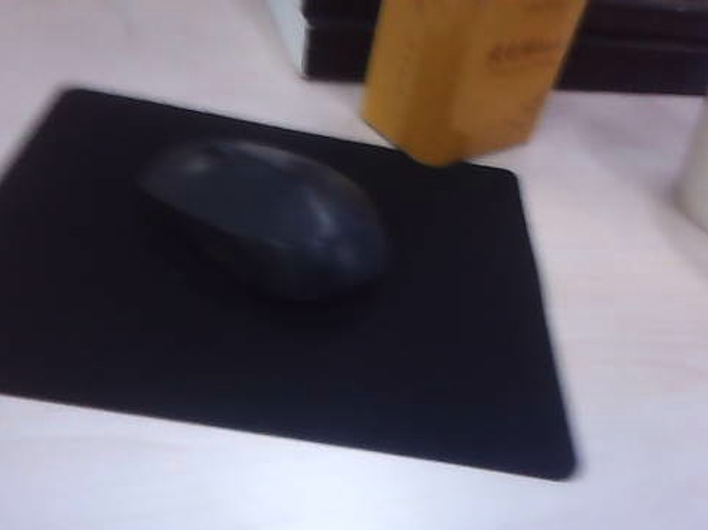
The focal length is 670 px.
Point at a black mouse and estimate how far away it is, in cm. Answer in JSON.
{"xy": [272, 216], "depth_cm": 23.0}
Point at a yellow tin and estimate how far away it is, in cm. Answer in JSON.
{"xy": [471, 76], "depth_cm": 30.0}
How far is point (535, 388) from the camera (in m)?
0.240
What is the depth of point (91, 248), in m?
0.249
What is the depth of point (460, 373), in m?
0.239
